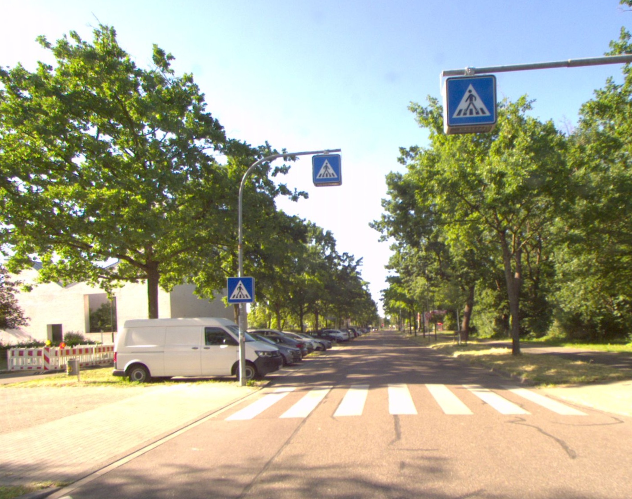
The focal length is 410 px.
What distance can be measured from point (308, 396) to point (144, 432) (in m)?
4.15

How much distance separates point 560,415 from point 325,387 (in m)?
6.50

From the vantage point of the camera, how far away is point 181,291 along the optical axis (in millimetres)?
46303

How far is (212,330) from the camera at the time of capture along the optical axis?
1303 centimetres

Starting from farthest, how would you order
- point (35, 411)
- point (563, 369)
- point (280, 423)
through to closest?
point (563, 369), point (35, 411), point (280, 423)

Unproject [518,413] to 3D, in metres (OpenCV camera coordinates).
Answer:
(3.92, 3.08, 6.93)

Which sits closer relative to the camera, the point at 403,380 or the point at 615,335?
the point at 403,380

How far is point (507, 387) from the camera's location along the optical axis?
10.3m

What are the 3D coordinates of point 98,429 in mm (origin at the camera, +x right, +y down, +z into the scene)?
(-3986, 3349, 7611)

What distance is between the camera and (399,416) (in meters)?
6.99

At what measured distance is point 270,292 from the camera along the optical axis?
33.2 meters

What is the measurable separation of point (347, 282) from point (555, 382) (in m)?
54.7

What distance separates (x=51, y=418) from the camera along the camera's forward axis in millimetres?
8813

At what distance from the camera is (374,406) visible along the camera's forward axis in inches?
319

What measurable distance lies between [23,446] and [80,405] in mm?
3664

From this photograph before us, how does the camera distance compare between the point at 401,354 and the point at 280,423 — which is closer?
the point at 280,423

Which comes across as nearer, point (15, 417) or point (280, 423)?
point (280, 423)

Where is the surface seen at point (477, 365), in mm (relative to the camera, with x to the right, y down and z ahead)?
(6949, 4830, 15967)

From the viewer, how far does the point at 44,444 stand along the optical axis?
21.8 feet

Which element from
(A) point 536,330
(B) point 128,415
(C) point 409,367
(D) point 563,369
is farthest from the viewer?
(A) point 536,330

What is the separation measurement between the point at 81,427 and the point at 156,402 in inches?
90.8

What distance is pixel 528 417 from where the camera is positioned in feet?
21.6

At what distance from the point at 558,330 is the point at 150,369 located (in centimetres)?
2843
